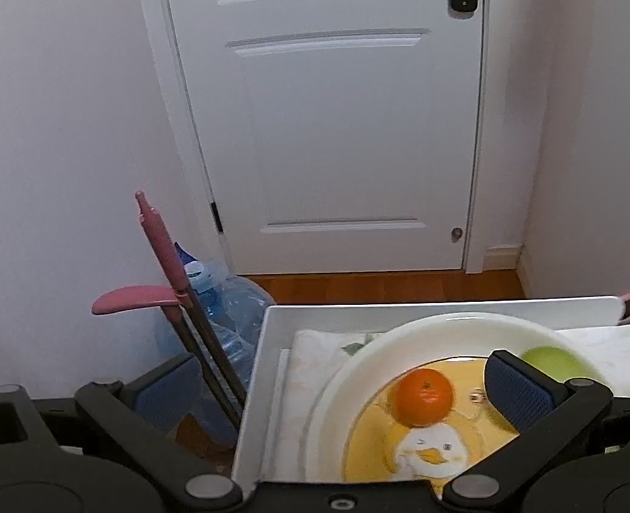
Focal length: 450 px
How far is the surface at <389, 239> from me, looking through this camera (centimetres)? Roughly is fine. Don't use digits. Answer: One hundred thirty-six centimetres
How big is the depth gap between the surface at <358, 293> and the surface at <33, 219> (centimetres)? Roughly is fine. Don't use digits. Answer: Seventy-seven centimetres
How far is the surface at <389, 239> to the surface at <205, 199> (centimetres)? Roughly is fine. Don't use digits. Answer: Fifty-seven centimetres
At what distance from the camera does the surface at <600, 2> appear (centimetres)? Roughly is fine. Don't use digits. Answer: Sixty-five centimetres
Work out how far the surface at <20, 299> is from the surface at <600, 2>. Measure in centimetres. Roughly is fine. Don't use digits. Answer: One hundred eighteen centimetres
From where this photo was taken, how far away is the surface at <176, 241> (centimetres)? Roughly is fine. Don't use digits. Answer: One hundred twenty-one centimetres
